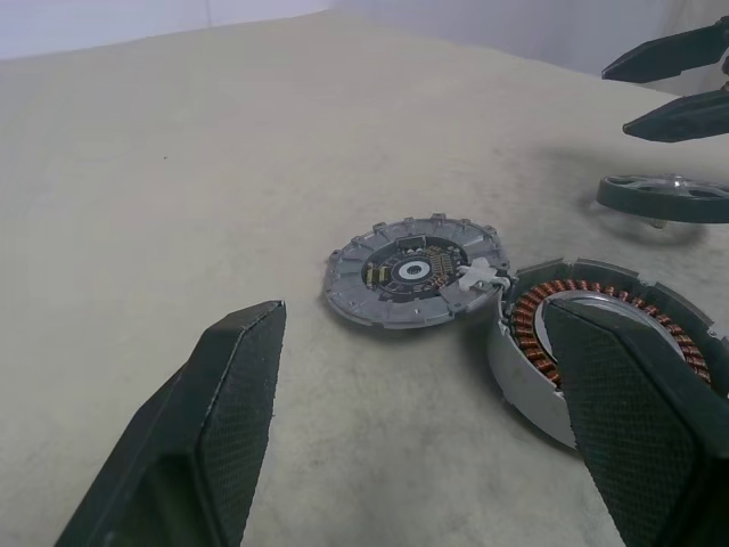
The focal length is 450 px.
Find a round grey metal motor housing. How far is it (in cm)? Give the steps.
Location: (393, 279)
Edges: (324, 289), (505, 256)
Size in the image = sqrt((505 - 324)^2 + (289 - 256)^2) = 184 px
Real size: about 8.1 cm
Distance from the camera = focal length * real size / size in the image = 450 * 8.1 / 184 = 19.8 cm
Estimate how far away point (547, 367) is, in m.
0.146
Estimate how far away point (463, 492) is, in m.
0.135
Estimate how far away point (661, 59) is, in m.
0.264
